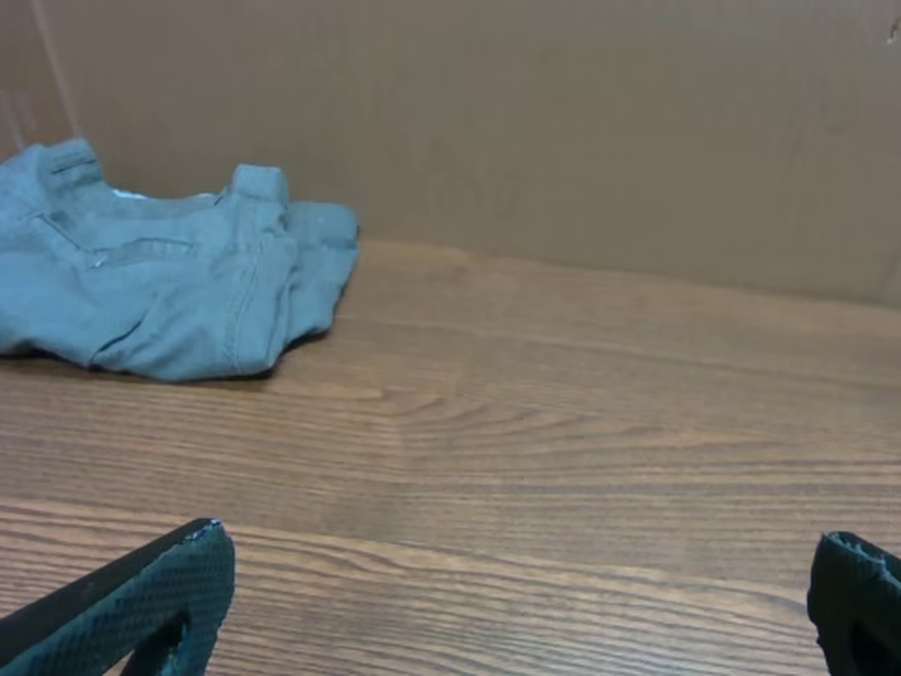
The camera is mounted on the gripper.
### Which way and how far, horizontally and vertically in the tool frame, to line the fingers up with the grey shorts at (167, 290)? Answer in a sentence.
Aligning the claw with the grey shorts at (167, 290) in gripper coordinates takes 24.1 centimeters left and 7.7 centimeters down.

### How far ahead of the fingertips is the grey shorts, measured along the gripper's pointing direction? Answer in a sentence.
It's 31.1 centimeters.

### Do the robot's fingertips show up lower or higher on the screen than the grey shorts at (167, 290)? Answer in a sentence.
In the image, the robot's fingertips appear lower than the grey shorts at (167, 290).

